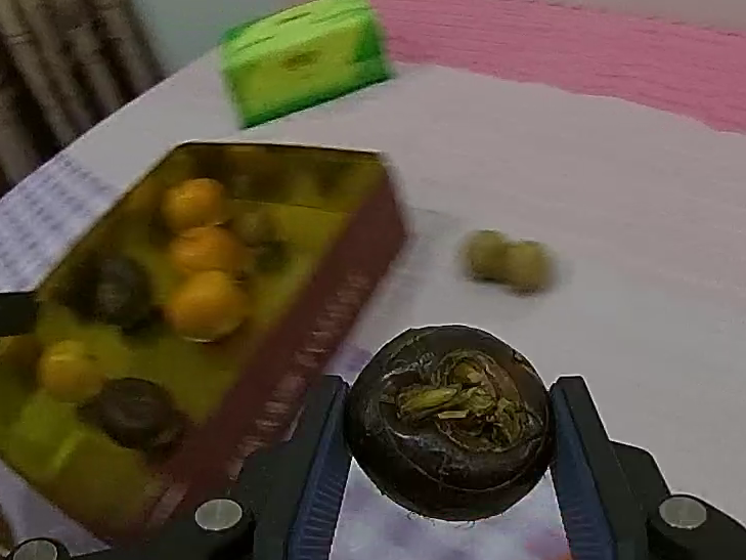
For the dark brown round fruit seen at x=449, y=422, the width is 1.4 inches.
The overall length of the green tissue box works out to 5.2 inches.
